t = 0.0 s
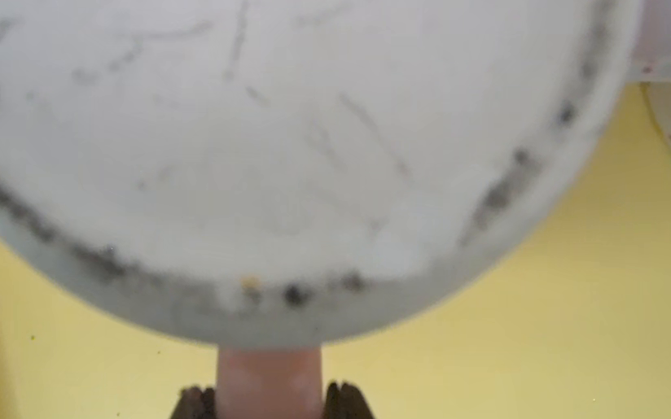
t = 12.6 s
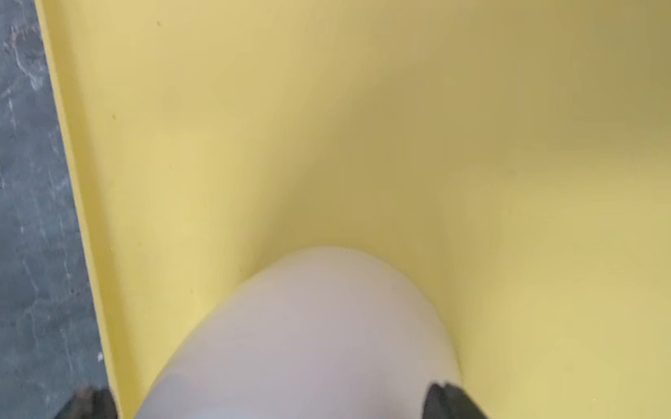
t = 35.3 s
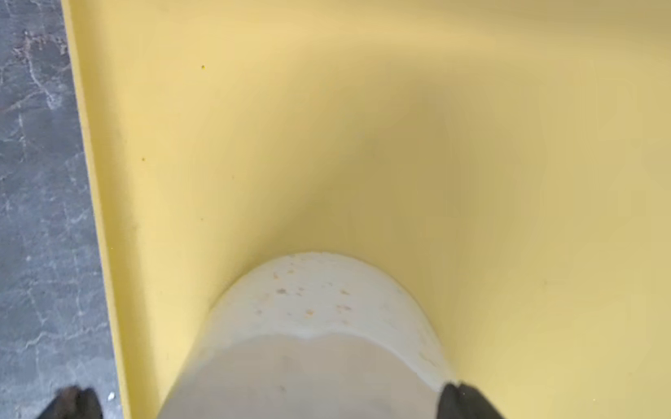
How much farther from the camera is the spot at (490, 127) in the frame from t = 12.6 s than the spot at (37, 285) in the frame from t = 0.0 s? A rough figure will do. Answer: 41 mm
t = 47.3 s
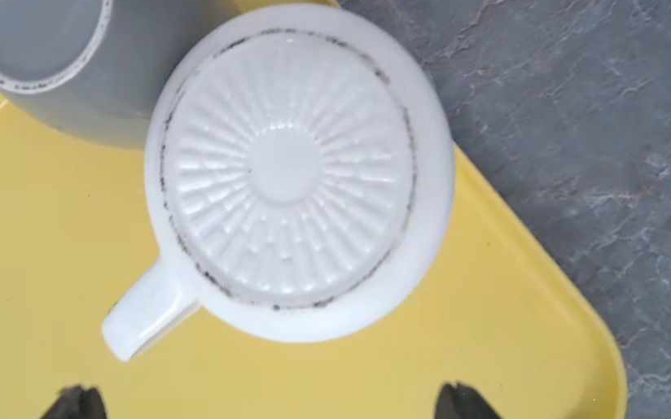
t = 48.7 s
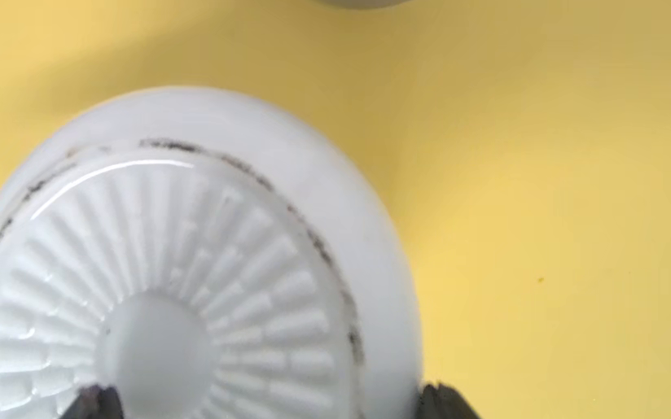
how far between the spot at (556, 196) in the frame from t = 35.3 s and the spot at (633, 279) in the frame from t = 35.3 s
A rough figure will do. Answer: 35 mm
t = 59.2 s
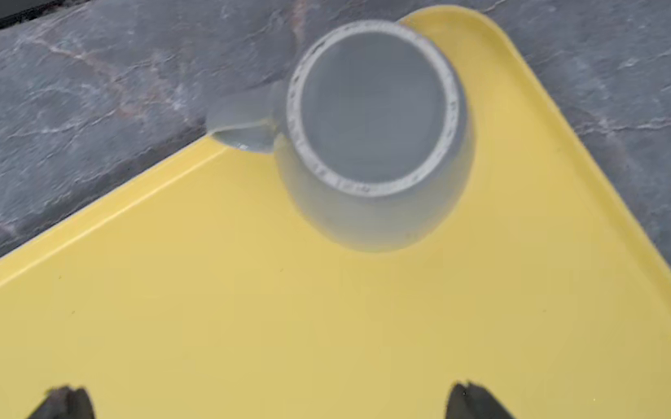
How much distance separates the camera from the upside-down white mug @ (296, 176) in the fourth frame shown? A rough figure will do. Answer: 152 mm
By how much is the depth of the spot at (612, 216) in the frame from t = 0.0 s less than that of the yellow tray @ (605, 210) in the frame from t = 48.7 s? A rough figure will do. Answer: 27 mm
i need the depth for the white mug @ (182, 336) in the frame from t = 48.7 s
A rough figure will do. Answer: 95 mm
